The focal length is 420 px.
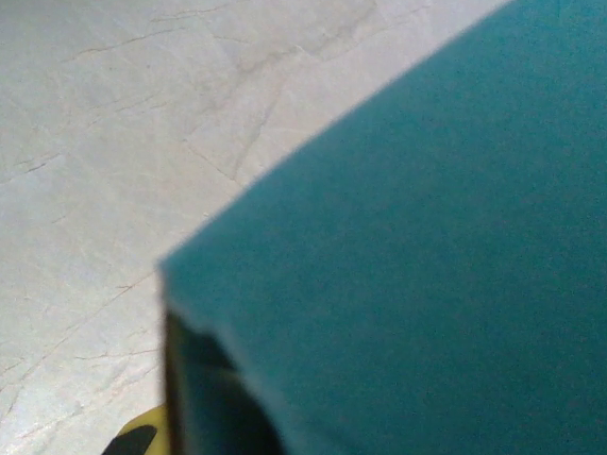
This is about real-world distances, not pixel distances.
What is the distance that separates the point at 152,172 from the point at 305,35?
0.15 metres

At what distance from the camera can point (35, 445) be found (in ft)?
0.70

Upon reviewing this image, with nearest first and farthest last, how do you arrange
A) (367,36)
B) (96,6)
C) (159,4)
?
(96,6) < (159,4) < (367,36)

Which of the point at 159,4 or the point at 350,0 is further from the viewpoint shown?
the point at 350,0

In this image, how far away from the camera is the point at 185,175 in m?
0.25

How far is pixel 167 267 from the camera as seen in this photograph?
249 mm

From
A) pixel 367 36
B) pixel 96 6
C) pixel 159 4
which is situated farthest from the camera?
pixel 367 36

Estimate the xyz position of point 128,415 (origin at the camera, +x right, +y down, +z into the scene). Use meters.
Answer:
(-0.104, 0.111, 0.244)

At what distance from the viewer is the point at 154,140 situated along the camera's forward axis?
23.7 cm

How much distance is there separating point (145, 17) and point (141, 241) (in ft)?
0.41

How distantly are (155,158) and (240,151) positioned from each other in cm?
5.9

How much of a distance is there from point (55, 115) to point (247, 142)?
0.12 meters

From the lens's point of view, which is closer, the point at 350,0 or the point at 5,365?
the point at 5,365

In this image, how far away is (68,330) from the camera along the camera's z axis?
8.57 inches

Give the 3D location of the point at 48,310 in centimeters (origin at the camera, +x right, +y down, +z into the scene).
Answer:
(-13.1, 4.3, 21.0)

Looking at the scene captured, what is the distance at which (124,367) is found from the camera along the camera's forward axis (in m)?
0.24

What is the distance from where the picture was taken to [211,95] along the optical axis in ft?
0.84

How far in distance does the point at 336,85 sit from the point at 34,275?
0.799 ft

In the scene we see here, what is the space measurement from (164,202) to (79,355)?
9.6cm

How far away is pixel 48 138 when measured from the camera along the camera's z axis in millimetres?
202

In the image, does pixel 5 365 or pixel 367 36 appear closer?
pixel 5 365

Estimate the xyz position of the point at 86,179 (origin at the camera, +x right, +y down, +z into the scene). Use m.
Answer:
(-0.114, -0.026, 0.216)

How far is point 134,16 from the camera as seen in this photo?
0.22 meters
